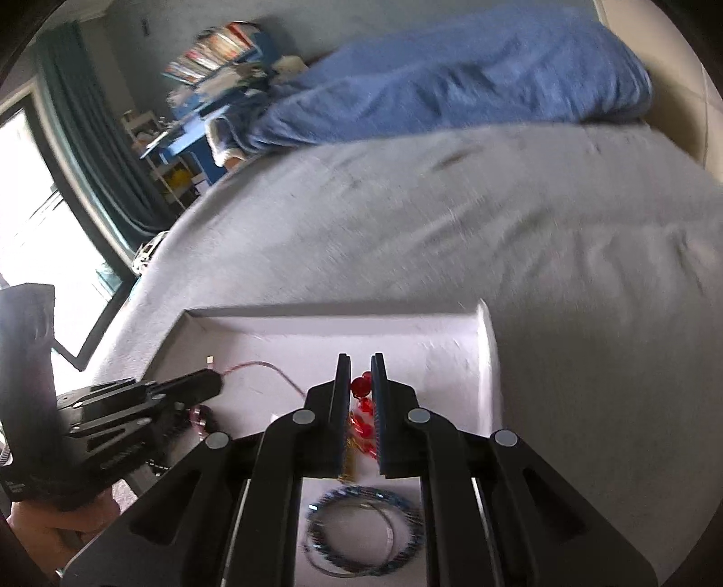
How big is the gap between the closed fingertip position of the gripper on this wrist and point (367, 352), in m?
0.06

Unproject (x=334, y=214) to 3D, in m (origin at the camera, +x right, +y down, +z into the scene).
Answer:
(-0.031, -0.110, 0.364)

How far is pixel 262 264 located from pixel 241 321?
120 millimetres

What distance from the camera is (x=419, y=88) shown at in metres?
0.55

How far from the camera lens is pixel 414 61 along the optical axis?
59.1 cm

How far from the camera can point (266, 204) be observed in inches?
19.29

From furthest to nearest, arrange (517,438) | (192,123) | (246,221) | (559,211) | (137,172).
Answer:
(137,172), (192,123), (246,221), (559,211), (517,438)

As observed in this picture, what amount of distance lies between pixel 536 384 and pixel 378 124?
70.9cm

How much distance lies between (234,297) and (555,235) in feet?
1.16

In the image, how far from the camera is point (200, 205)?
1.912ft

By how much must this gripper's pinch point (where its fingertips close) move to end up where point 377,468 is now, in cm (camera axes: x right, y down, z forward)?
(1.0, 6.0, 0.5)

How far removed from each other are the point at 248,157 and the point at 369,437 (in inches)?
34.81

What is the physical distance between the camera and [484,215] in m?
0.26

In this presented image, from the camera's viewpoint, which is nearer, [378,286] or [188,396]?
[188,396]

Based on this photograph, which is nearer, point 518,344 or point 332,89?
point 518,344

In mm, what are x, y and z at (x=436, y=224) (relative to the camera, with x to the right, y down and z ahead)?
(83, -76, 278)

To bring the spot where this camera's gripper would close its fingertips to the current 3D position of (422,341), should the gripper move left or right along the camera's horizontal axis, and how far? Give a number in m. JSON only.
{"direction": "right", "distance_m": 0.042}

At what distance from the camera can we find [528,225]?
23.2cm

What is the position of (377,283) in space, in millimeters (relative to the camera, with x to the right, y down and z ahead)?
(18, -11, 245)

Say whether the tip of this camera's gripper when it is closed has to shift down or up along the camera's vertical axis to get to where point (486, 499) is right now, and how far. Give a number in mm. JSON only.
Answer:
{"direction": "down", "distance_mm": 18}

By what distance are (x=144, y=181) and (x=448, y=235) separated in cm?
208.9

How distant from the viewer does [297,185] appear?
1.663 ft

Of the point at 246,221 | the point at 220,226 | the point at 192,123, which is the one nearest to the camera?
the point at 246,221

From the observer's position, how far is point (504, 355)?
0.520 ft

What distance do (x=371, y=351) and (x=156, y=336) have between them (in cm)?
31.8

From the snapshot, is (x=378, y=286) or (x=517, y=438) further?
(x=378, y=286)

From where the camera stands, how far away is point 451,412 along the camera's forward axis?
142mm
